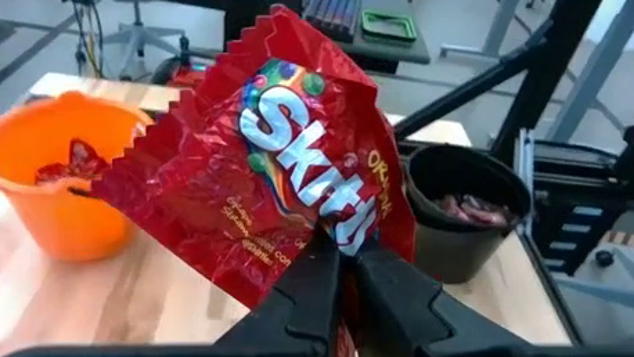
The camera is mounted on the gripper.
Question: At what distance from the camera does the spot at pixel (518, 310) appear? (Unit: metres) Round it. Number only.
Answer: 0.53

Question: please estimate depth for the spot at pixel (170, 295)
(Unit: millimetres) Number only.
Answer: 473

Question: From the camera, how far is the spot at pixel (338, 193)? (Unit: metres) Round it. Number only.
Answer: 0.10

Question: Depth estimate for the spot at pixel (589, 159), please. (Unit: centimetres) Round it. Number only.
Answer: 79

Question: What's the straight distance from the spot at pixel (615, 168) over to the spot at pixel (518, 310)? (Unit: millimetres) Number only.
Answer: 398

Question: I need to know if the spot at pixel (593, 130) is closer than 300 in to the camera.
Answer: yep

